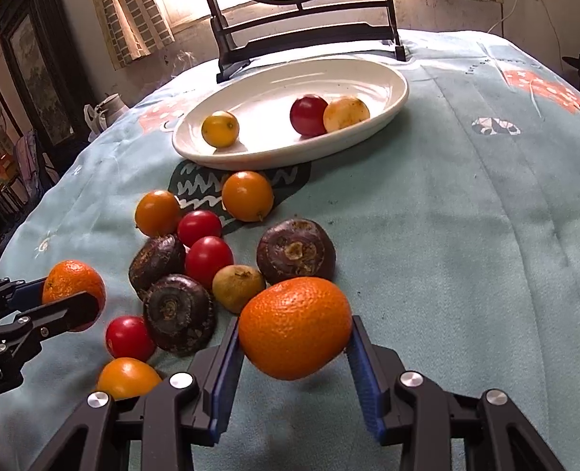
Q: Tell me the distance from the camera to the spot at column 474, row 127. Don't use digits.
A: Twenty-one centimetres
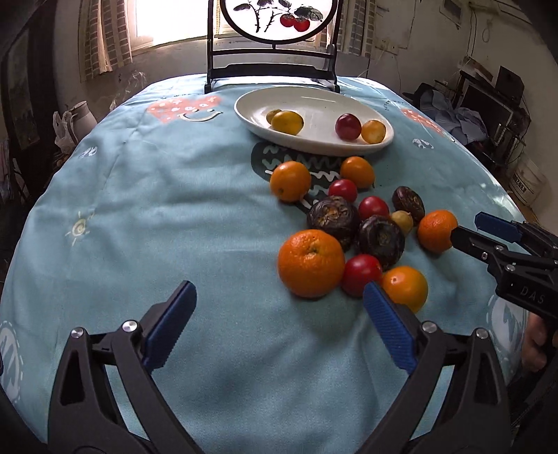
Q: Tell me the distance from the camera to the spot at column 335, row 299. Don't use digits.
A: Fourteen centimetres
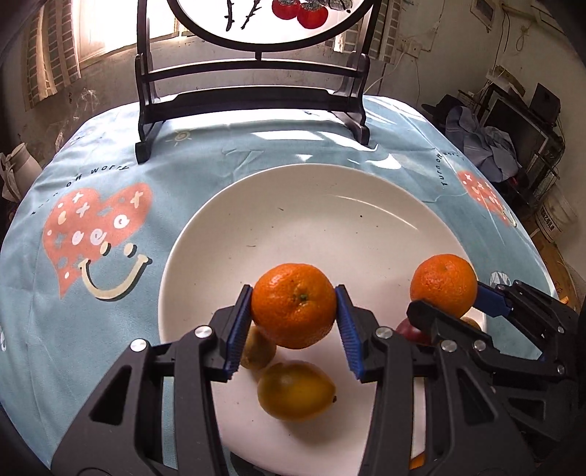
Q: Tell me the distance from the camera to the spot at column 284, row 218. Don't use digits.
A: Twenty centimetres
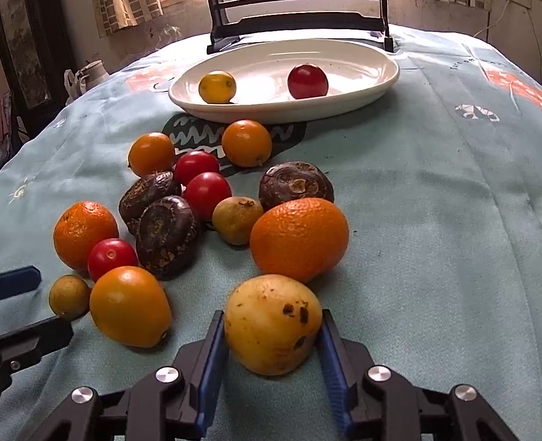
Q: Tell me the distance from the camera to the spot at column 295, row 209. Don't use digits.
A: Twelve centimetres
